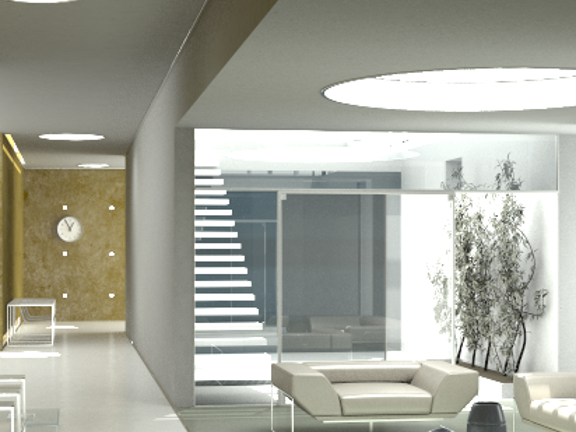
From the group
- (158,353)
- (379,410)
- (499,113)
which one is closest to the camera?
(379,410)

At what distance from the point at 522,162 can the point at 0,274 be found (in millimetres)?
9137

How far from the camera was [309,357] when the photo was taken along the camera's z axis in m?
12.1

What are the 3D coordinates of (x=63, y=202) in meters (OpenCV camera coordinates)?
(-4.84, -0.30, 26.66)

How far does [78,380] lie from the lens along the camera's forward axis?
14.3 meters

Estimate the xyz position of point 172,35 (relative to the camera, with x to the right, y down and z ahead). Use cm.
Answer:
(-96, -150, 1036)

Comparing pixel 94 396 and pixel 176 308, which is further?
pixel 94 396

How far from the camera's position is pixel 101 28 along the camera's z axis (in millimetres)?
10026

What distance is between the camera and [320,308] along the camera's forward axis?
39.9 feet

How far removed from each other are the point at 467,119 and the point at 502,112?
23.7 inches

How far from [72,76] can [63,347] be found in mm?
7583

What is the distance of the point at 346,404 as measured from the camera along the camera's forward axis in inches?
370

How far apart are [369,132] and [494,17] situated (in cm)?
594

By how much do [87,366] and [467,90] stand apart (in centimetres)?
752

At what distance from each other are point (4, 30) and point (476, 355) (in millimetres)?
7568

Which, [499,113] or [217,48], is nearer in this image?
[217,48]

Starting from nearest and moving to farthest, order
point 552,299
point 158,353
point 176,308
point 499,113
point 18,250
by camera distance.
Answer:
point 499,113, point 176,308, point 552,299, point 158,353, point 18,250

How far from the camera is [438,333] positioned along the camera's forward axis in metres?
12.4

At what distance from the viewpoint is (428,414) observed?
9.51 meters

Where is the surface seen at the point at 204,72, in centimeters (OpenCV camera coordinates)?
(-62, -107, 923)

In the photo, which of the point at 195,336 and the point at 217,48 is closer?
the point at 217,48

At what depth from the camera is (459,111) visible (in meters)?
10.5

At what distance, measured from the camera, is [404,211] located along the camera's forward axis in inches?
485
